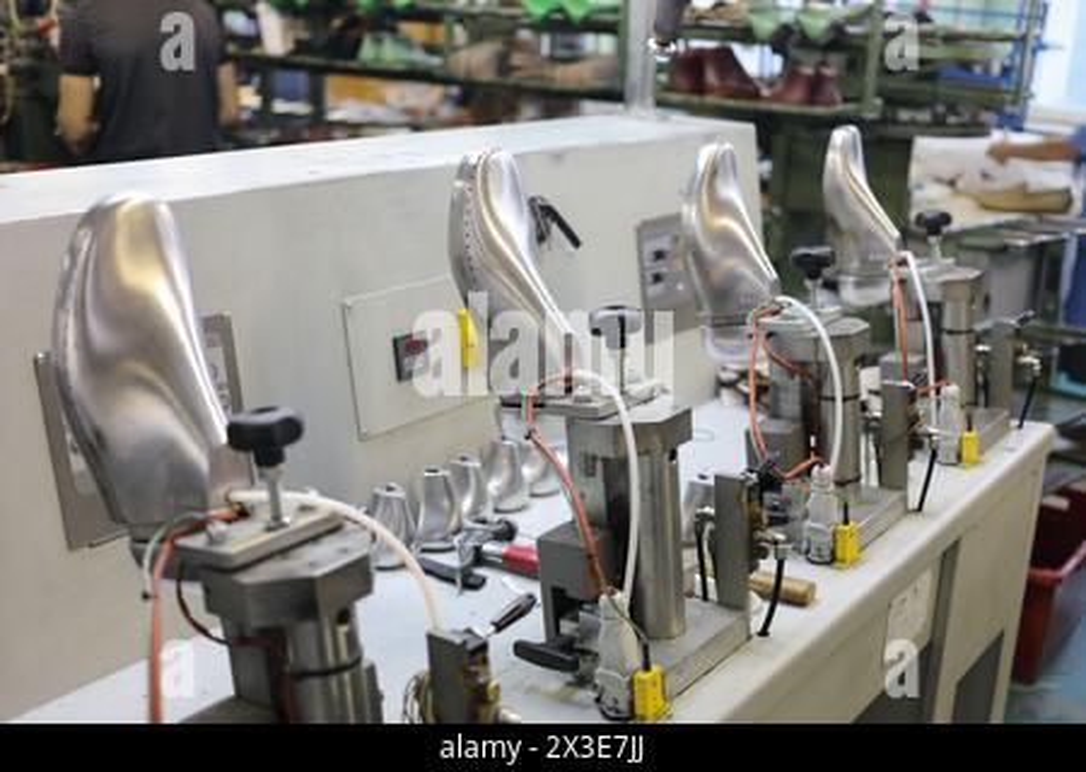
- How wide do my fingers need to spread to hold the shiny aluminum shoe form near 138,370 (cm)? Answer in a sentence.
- The real-world width of the shiny aluminum shoe form near 138,370 is close to 11 cm.
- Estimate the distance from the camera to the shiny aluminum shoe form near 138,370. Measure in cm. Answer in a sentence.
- The estimated depth of the shiny aluminum shoe form near 138,370 from the camera is 132 cm.
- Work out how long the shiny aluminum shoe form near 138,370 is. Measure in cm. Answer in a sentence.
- The longest visible dimension of the shiny aluminum shoe form near 138,370 is 25 cm.
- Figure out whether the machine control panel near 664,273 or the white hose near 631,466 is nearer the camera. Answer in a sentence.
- When the white hose near 631,466 and the machine control panel near 664,273 are compared by distance to the camera, the closer is the white hose.
